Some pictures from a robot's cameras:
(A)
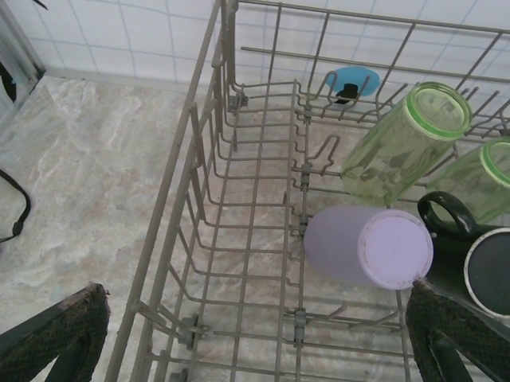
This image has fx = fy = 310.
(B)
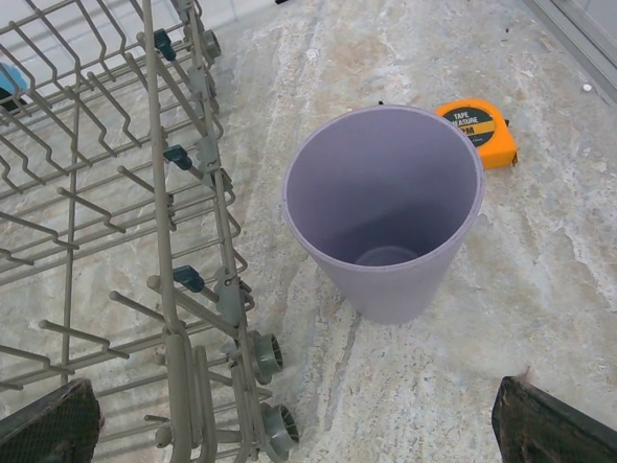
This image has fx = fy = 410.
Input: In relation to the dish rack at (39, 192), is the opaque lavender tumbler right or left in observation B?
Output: Right
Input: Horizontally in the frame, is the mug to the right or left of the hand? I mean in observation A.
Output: Right
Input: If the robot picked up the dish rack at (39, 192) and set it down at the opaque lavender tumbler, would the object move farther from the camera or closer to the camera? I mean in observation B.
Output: Closer
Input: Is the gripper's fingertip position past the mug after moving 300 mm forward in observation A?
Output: Yes
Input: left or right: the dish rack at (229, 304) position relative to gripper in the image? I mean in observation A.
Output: Left
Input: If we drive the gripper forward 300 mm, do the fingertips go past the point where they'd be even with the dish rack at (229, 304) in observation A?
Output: Yes
